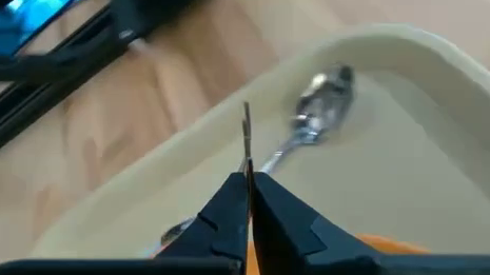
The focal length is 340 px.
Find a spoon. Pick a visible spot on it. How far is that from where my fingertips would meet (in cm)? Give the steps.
Where the fingertips would meet: pixel (251, 187), depth ≈ 10.9 cm
Spoon: pixel (328, 96), depth ≈ 22.3 cm
Ahead = object depth - fingertip depth = 22.3 - 10.9 = 11.4 cm
Right of the fingertips ≈ 6.1 cm
Down from the fingertips ≈ -4.0 cm
Straight-line distance = √(ahead² + right² + down²) = √(11.4² + 6.1² + (-4.0)²) = 13.5 cm
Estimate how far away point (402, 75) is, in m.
0.208
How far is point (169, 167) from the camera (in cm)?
27.0
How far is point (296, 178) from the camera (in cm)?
21.6
